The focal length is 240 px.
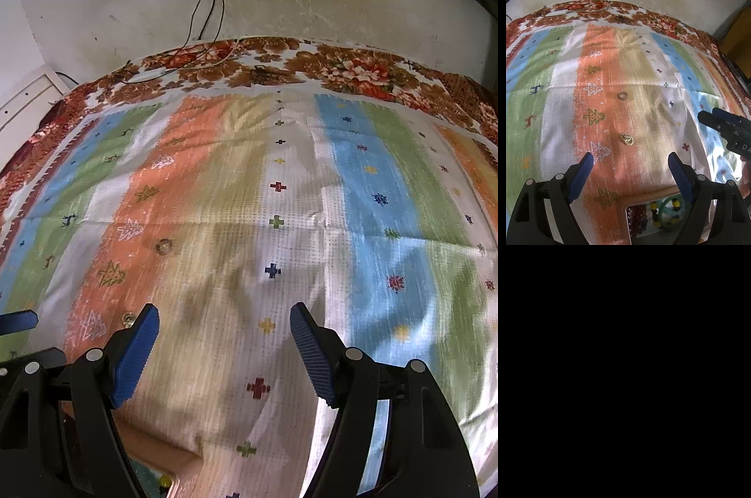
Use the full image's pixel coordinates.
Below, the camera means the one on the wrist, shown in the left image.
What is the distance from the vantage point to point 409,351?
0.178 meters

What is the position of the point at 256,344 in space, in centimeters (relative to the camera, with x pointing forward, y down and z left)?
(20.0, 8.6, -0.8)

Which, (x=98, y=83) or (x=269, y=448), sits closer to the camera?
(x=269, y=448)

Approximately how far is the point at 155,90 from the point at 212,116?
34.3 centimetres

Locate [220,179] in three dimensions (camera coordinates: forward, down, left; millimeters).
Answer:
(315, -97, 37)

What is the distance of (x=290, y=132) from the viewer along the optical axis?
363mm

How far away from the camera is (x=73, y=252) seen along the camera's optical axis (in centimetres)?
27.0

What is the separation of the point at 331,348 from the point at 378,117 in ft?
1.716

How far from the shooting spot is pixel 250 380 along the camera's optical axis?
18.2 cm

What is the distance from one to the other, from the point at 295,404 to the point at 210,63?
0.865 meters

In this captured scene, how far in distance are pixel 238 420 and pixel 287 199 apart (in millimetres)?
243

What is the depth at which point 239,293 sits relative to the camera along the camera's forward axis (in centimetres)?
22.7

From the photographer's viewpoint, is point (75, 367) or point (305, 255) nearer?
point (75, 367)

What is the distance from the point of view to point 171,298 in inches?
9.00

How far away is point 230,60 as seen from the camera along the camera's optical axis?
1.908 feet

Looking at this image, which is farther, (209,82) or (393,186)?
(209,82)

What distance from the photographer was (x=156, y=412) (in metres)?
0.166
